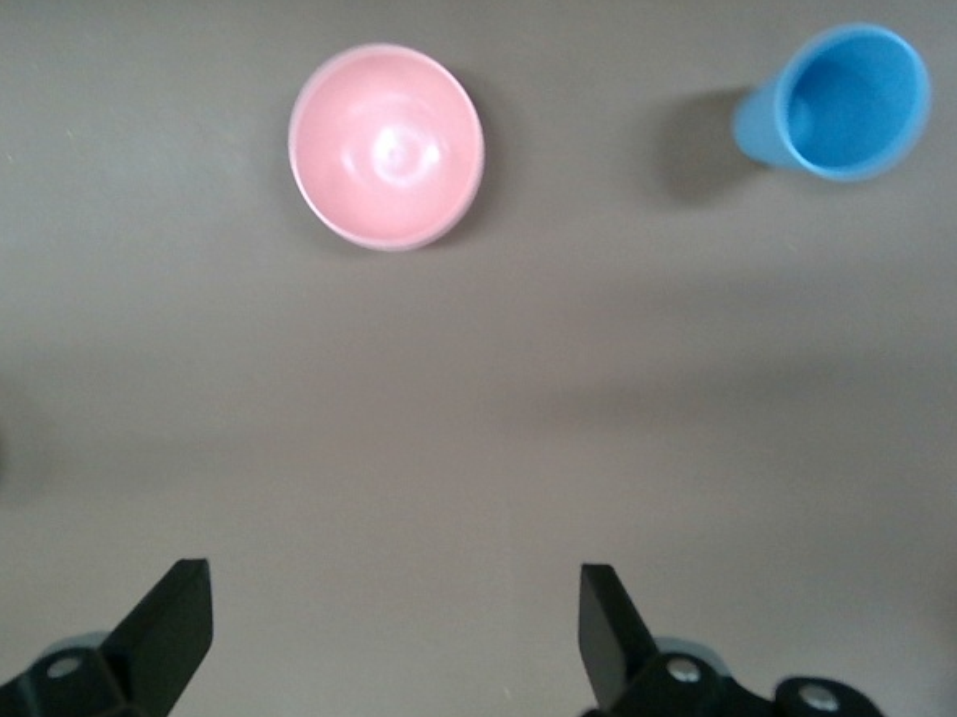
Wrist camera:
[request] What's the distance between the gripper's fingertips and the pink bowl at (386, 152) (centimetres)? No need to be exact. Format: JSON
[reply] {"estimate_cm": 38}
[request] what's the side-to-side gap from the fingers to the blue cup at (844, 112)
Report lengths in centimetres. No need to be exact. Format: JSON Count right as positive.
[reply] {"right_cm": 29}
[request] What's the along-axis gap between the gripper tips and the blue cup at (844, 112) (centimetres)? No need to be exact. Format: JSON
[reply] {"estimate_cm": 28}
